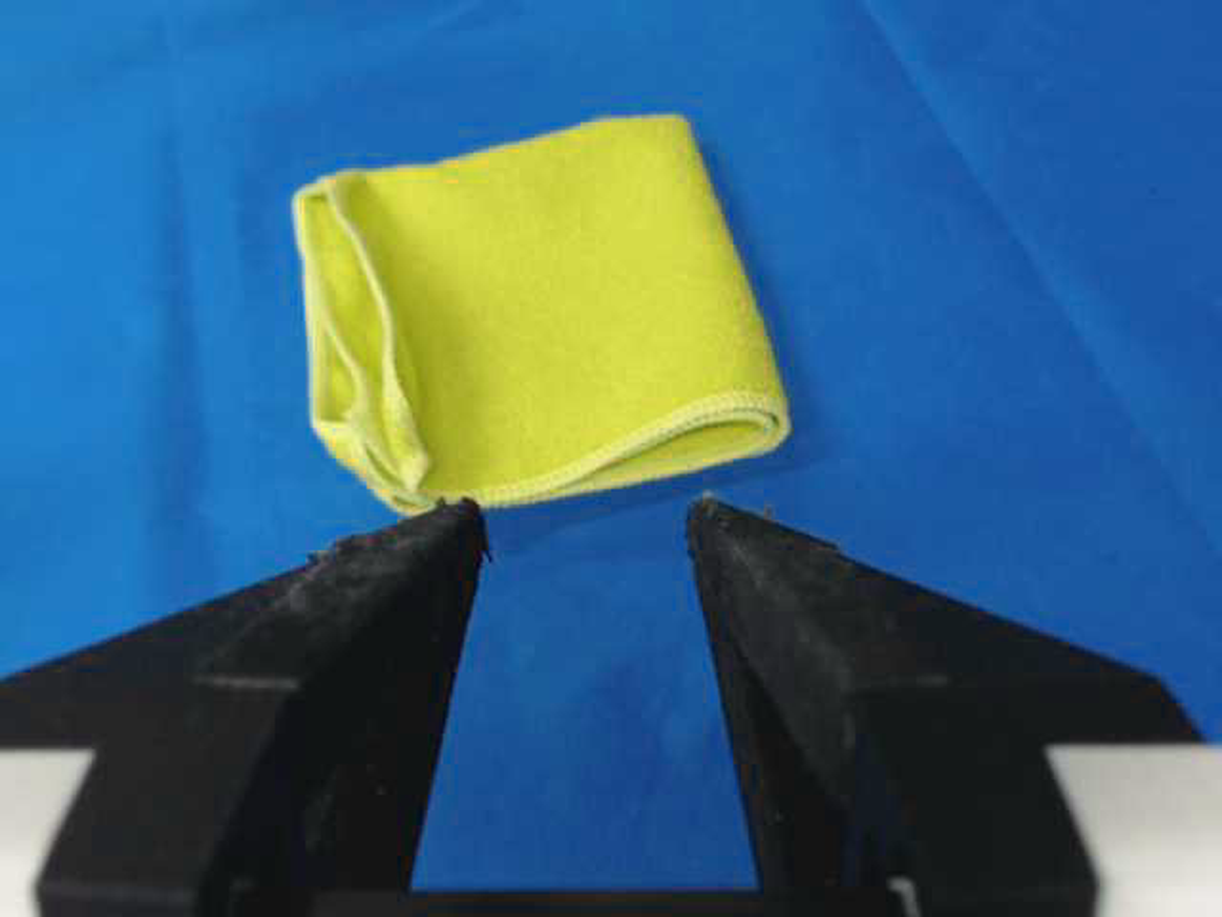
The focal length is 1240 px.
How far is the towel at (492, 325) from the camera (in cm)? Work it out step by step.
True size ≈ 14.4 cm
Edge pixels: (309, 363), (745, 275)
Apparent size = sqrt((745 - 309)^2 + (363 - 275)^2) = 445 px
Distance = focal length * true size / apparent size = 1240 * 14.4 / 445 = 40.1 cm
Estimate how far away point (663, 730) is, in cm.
32.5
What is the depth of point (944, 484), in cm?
35.8
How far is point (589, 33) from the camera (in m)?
0.515
